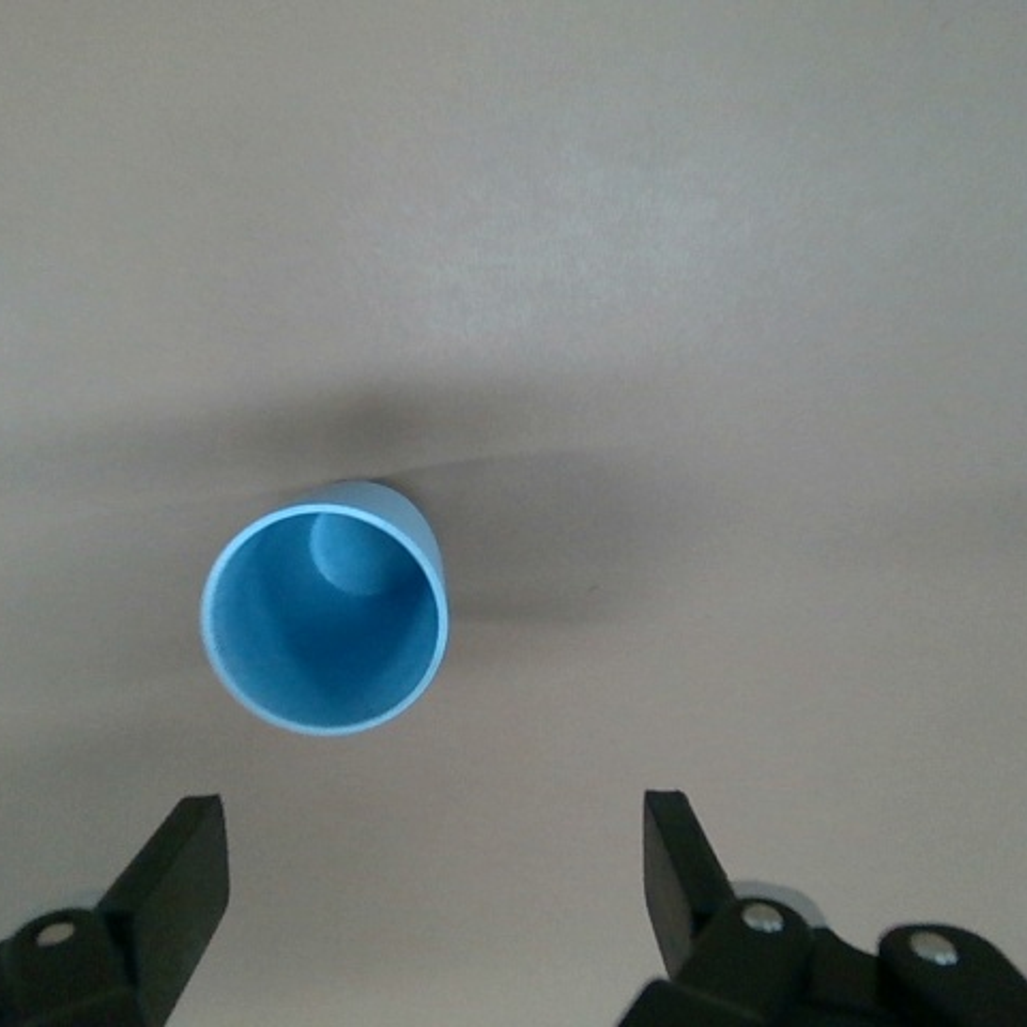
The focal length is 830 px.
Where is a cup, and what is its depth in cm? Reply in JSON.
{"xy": [324, 600], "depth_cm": 35.6}
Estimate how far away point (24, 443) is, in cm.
35.0
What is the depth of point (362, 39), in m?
0.317
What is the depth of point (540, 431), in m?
0.352
